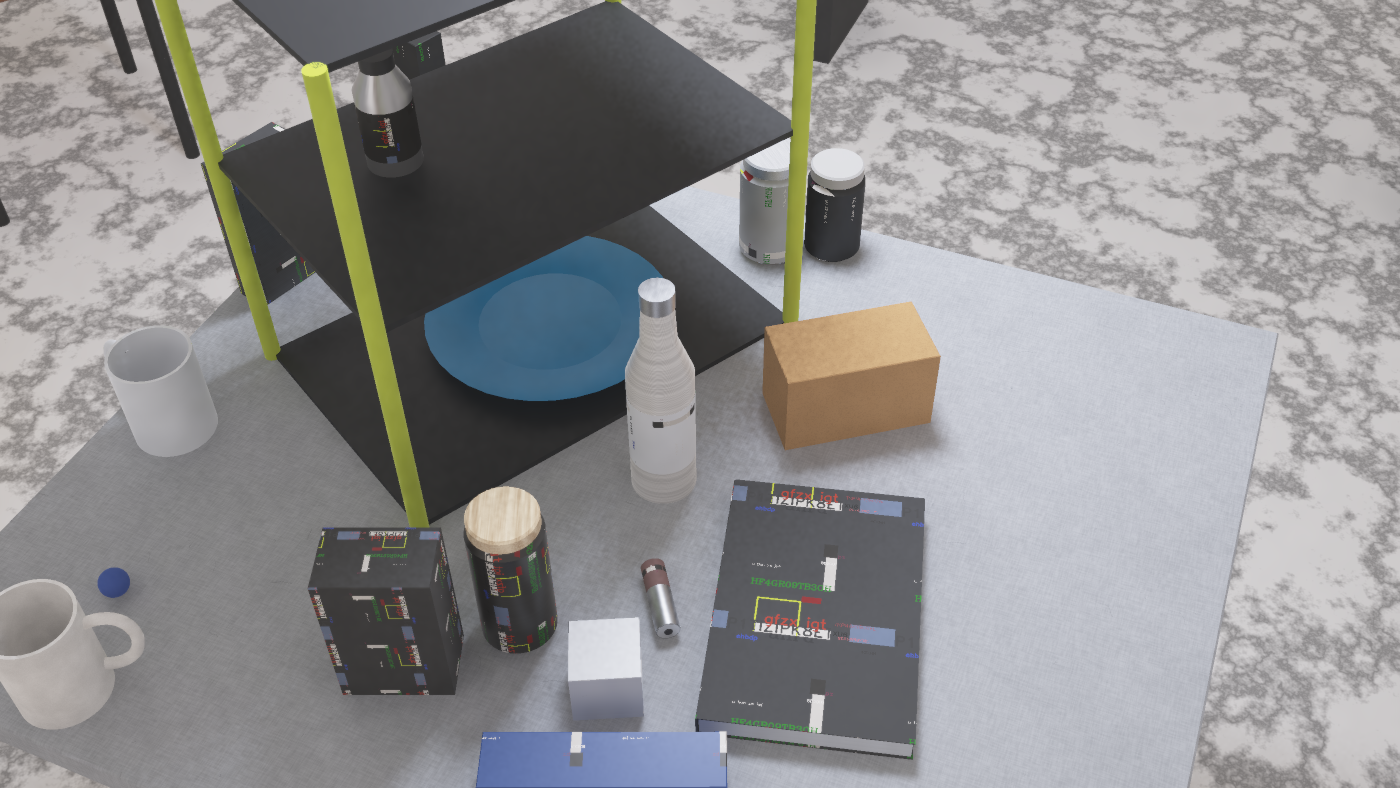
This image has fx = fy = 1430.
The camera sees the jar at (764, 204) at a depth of 1471 millimeters.
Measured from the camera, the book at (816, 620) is 1181 millimeters away.
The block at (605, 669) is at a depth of 1109 millimeters.
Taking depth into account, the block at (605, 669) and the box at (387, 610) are 172 millimeters apart.
